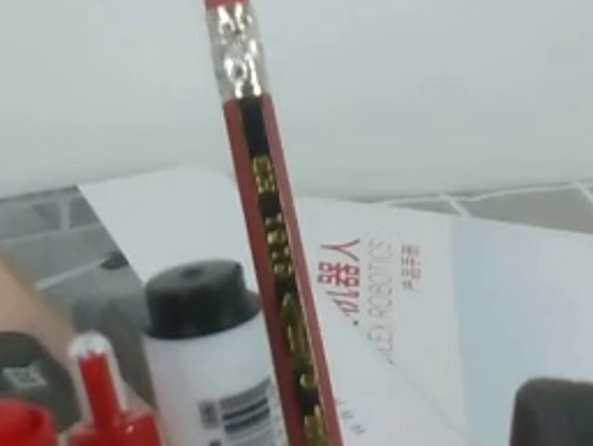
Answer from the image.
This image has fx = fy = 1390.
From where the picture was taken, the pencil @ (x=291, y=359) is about 194 mm away.
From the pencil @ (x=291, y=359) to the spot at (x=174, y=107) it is 259 mm.
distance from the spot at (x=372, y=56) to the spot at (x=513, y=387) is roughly 123 mm
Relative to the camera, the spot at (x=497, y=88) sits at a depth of 476 mm.
